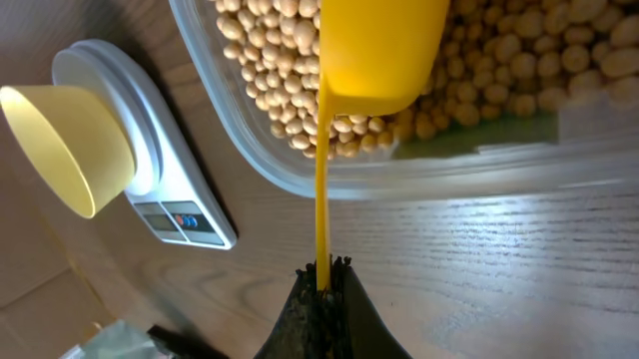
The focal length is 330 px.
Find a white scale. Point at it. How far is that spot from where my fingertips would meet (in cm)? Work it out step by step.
Where the fingertips would meet: pixel (315, 296), depth ≈ 9.5 cm
White scale: pixel (165, 189), depth ≈ 31.2 cm
Forward = object depth - fingertip depth = 31.2 - 9.5 = 21.7 cm
Right of the fingertips ≈ -14.6 cm
Down from the fingertips ≈ -2.3 cm
Distance = √(forward² + right² + down²) = √(21.7² + (-14.6)² + (-2.3)²) = 26.3 cm
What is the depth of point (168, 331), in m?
0.671
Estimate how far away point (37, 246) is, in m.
0.850
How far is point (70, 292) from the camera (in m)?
0.899
